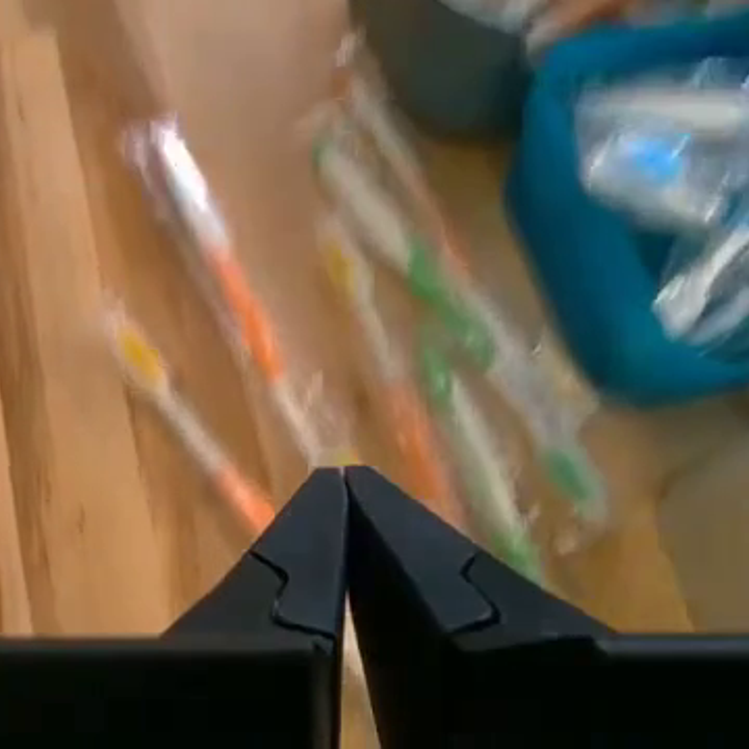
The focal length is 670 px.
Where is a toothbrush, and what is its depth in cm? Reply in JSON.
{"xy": [498, 354], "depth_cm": 25.0}
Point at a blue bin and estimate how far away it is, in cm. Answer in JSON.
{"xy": [596, 259], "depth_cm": 22.2}
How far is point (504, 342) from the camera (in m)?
0.252
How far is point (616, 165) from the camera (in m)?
0.196
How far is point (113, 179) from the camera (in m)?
0.278
